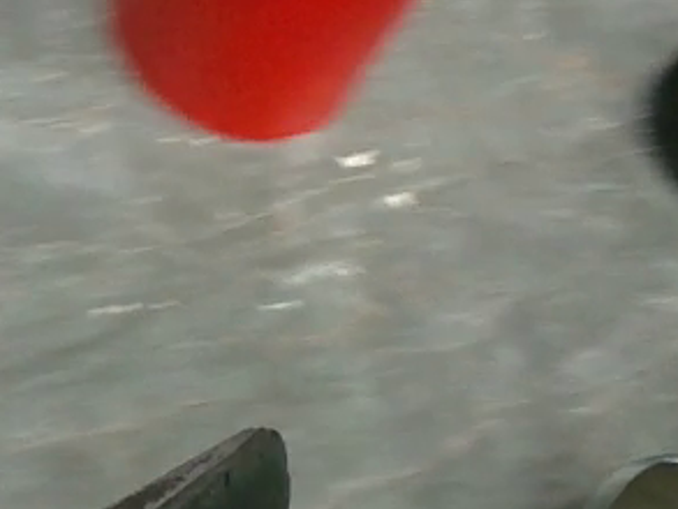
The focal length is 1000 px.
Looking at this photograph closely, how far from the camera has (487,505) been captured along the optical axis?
16.35 inches

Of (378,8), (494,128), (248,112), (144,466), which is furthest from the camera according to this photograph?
(494,128)

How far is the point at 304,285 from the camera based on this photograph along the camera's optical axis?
1.390ft

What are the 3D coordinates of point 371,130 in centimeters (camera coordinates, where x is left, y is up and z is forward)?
(-1.6, 5.5, 45.9)

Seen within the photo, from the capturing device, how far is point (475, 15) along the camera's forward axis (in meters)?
0.500

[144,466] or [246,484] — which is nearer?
[246,484]

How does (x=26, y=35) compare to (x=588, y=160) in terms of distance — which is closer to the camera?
(x=26, y=35)

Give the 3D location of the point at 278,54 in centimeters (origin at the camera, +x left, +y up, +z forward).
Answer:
(1.9, 7.0, 37.4)

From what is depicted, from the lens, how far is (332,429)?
16.01 inches

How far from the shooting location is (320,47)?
1.214 feet

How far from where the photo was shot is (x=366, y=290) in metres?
0.432

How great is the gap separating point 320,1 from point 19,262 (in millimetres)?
146

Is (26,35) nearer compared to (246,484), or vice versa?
(246,484)

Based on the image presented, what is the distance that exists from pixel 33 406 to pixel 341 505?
4.52 inches

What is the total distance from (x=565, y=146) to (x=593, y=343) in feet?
0.332

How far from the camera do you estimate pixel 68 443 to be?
14.84 inches

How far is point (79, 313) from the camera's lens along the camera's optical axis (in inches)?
15.48

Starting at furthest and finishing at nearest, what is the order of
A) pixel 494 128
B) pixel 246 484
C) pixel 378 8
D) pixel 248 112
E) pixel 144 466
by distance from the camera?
pixel 494 128 > pixel 248 112 > pixel 144 466 > pixel 378 8 > pixel 246 484

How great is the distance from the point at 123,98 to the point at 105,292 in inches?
3.16

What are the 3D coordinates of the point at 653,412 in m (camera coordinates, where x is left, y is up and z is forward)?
(-0.149, -0.075, 0.457)

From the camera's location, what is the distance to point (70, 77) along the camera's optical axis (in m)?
0.424

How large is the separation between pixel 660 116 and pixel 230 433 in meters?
0.267

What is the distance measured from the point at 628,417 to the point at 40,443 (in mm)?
247
